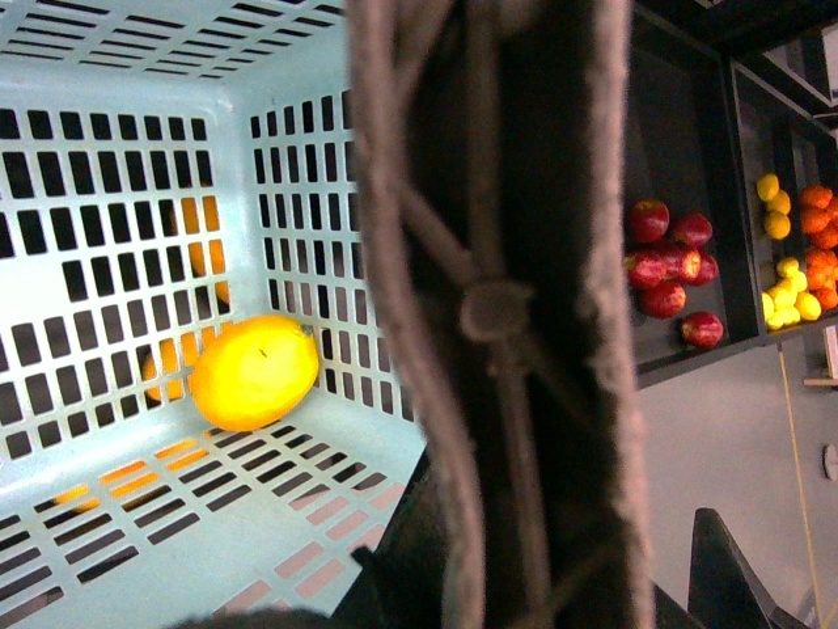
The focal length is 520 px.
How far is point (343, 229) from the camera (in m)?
0.282
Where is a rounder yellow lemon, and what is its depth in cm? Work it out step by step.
Position in the image: (254, 374)
Opposite edges: (207, 420), (301, 326)
Size in the image = sqrt((301 - 207)^2 + (420 - 326)^2) = 133 px
True size ≈ 7.7 cm
Distance from the camera = focal length * true size / size in the image = 520 * 7.7 / 133 = 30.1 cm
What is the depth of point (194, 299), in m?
0.307
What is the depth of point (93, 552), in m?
0.240
